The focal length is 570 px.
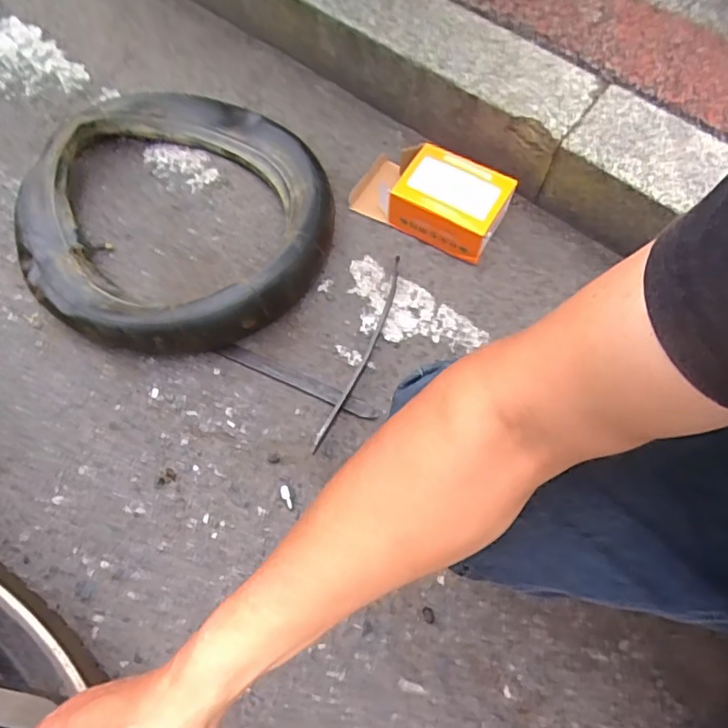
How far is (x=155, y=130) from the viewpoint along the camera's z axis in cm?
82.4

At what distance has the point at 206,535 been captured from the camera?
0.622m

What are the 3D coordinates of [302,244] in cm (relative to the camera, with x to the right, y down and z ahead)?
(-7.5, -14.6, 69.2)

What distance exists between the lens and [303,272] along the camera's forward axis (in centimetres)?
69.8

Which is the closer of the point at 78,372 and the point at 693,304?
the point at 693,304

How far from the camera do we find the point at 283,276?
681mm

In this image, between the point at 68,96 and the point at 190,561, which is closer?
the point at 190,561

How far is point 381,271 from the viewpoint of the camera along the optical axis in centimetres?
75.9

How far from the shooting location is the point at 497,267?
782 mm

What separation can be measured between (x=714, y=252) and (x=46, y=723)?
399mm

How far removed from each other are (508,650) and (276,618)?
1.266 feet

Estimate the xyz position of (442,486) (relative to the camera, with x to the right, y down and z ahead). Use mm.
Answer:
(40, 63, 290)

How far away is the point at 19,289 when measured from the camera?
751 mm

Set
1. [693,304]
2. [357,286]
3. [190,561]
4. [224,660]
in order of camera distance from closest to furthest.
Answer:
1. [693,304]
2. [224,660]
3. [190,561]
4. [357,286]

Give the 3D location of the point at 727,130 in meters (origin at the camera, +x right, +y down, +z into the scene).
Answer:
(0.438, -0.282, 0.685)

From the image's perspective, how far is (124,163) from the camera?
0.846m

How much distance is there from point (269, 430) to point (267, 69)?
617 millimetres

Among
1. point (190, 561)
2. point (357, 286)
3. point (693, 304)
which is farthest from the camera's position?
point (357, 286)

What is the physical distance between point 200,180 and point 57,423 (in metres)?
0.392

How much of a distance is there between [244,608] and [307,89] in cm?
83.2

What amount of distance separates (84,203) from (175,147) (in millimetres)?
154

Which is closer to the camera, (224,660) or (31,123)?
(224,660)

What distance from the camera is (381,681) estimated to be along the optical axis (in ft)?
1.849
